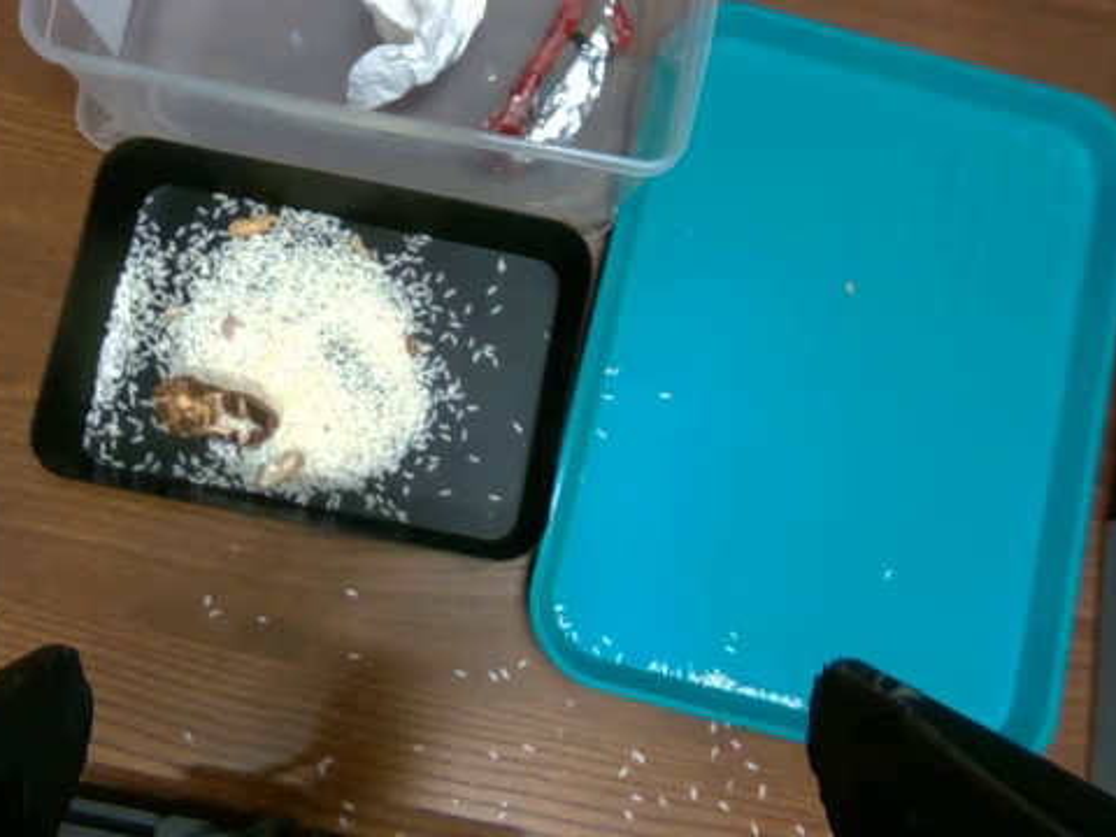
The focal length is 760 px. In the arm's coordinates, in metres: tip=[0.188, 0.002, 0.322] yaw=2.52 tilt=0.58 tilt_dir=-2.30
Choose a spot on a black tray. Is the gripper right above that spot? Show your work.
Black tray: at (163, 177)
Spot straight below the gripper: (410, 551)
Gap right in the image ≈ -0.145 m
Gap up in the image ≈ 0.209 m
Image right, in the arm's axes = (cos(yaw), sin(yaw)) = (cos(2.52), sin(2.52)) = (-0.813, 0.582)
Image up, in the arm's axes = (-sin(yaw), cos(yaw)) = (-0.582, -0.813)
Move = gap right * image right + gap up * image up = -0.145 * (-0.813, 0.582) + 0.209 * (-0.582, -0.813) = (-0.004, -0.254) m
Target = tip + move = (0.188, 0.002) + (-0.004, -0.254) = (0.184, -0.252) m
Distance to move = sqrt((-0.004)^2 + (-0.254)^2) = 0.254 m
Lined up (within 0.02 m)? 0.254 >= 0.02, so no
